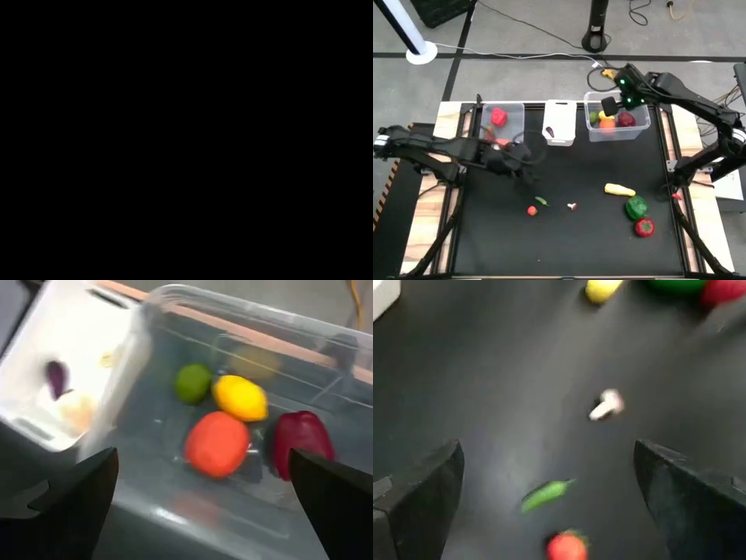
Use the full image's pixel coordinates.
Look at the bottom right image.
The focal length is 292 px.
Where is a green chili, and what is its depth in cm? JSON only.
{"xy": [547, 496], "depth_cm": 28.8}
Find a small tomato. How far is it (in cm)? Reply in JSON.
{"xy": [567, 547], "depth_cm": 26.6}
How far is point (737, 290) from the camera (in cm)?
40.5
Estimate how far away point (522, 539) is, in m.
0.288
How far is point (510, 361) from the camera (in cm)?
33.7
